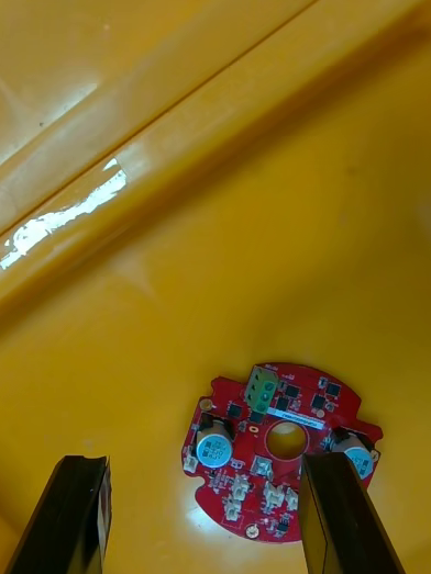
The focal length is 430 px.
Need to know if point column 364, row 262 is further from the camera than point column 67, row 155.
yes
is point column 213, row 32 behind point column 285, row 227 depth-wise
no
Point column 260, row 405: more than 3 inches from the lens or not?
yes
